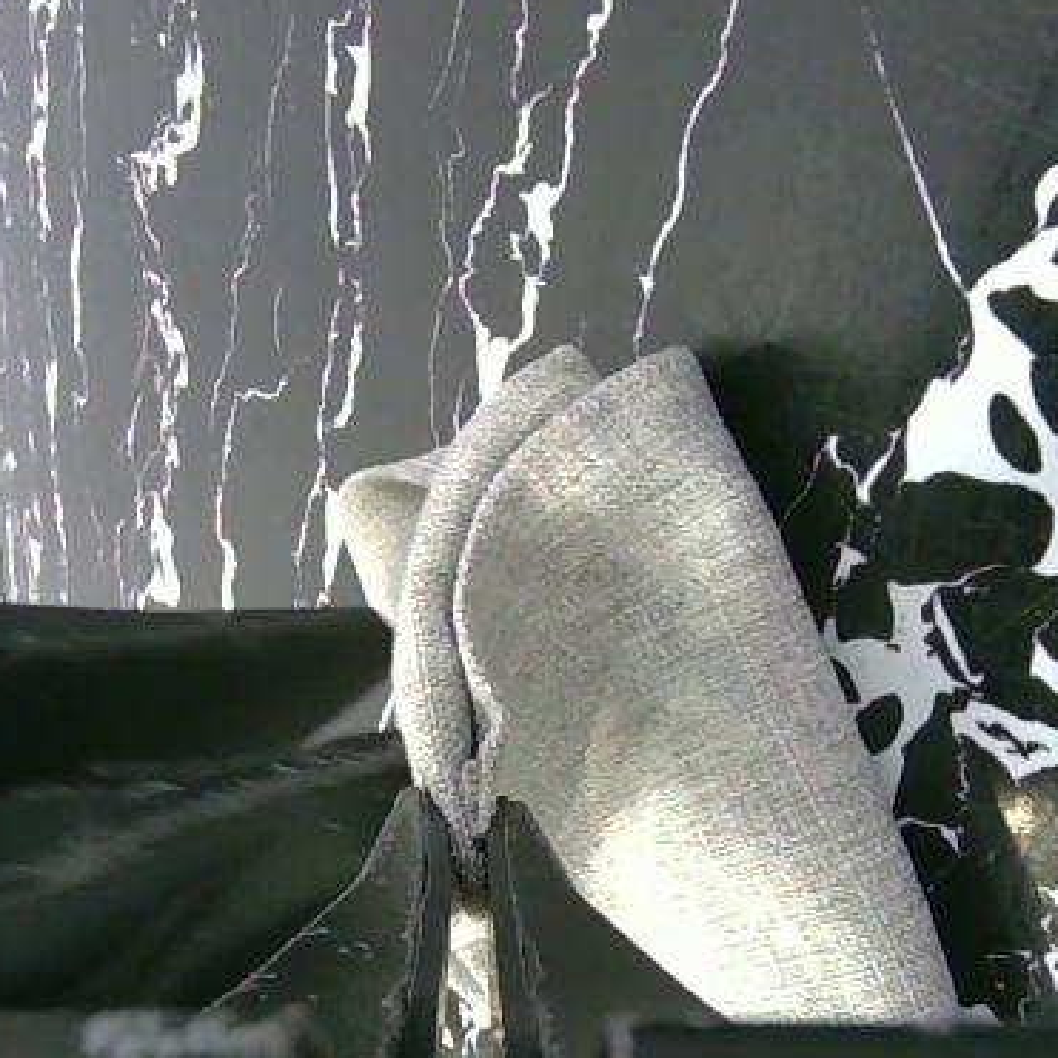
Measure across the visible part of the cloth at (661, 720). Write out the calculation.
True span ≈ 5.4 cm
Endpoints: (443, 809), (826, 654)
Apparent span = sqrt((826 - 443)^2 + (809 - 654)^2) = 413 px
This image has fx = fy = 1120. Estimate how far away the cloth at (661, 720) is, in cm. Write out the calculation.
Distance = focal length * true span / apparent span = 1120 * 5.4 / 413 = 14.6 cm
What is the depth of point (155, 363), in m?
0.35
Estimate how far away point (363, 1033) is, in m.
0.07
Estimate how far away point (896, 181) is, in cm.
13.5
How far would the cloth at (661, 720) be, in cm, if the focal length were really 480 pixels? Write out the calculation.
Distance = focal length * true span / apparent span = 480 * 5.4 / 413 = 6.3 cm
